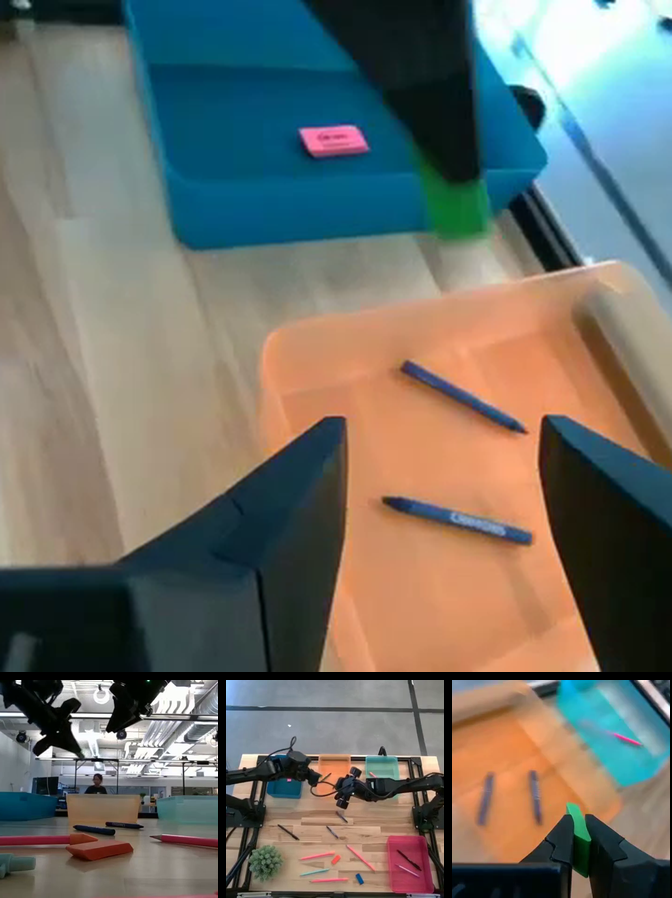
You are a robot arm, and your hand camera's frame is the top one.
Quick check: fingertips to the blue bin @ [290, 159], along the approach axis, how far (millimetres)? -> About 359 mm
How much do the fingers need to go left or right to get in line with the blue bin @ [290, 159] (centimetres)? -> 8.7 cm left
